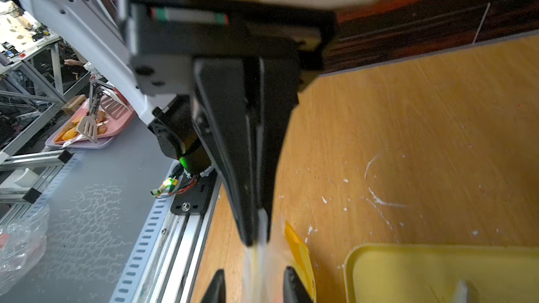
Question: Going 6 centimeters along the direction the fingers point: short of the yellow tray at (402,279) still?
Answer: Yes

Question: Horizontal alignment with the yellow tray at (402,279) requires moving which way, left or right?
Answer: right

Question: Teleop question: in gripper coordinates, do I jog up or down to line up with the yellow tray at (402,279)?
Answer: Down

